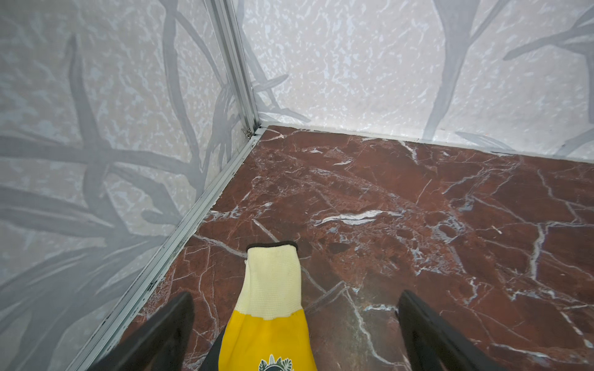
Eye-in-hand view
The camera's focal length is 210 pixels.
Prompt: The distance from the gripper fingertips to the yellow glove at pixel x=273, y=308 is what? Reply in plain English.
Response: Straight-line range from the fingertips to the yellow glove at pixel x=273, y=308: 13.4 cm.

